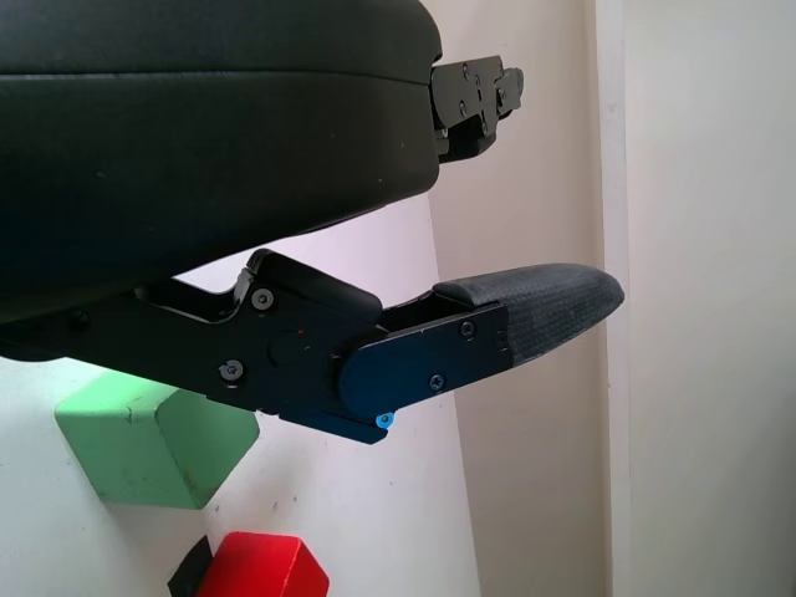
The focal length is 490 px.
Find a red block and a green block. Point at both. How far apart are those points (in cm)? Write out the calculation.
Red block: at (253, 565), depth ≈ 23.7 cm
Green block: at (153, 444), depth ≈ 16.6 cm
Gap in the image plane ≈ 8.2 cm
Depth gap = 23.7 - 16.6 = 7.1 cm
Straight-line distance = sqrt(gap in the image plane^2 + depth gap^2) = sqrt(8.2^2 + 7.1^2) = 10.8 cm
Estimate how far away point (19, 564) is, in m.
0.161
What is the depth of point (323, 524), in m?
0.355
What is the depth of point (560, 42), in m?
0.541
